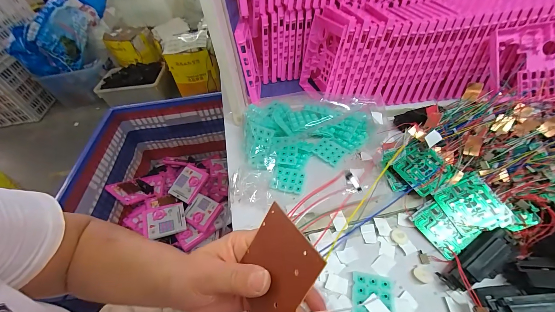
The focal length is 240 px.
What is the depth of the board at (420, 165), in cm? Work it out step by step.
Opposite edges: (406, 146), (446, 182)
Real size ≈ 8.8 cm
Apparent size = √((446 − 406)² + (182 − 146)²) = 54 px
Distance from the camera = focal length × real size / apparent size = 240 × 8.8 / 54 = 39.1 cm
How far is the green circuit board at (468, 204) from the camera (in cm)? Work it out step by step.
Opposite edges: (461, 180), (504, 227)
Real size ≈ 9.3 cm
Apparent size = √((504 − 461)² + (227 − 180)²) = 64 px
Distance from the camera = focal length × real size / apparent size = 240 × 9.3 / 64 = 34.9 cm
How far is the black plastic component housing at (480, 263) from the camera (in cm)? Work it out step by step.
Opposite edges: (449, 288), (509, 236)
Real size ≈ 10.1 cm
Apparent size = √((509 − 449)² + (288 − 236)²) = 79 px
Distance from the camera = focal length × real size / apparent size = 240 × 10.1 / 79 = 30.7 cm
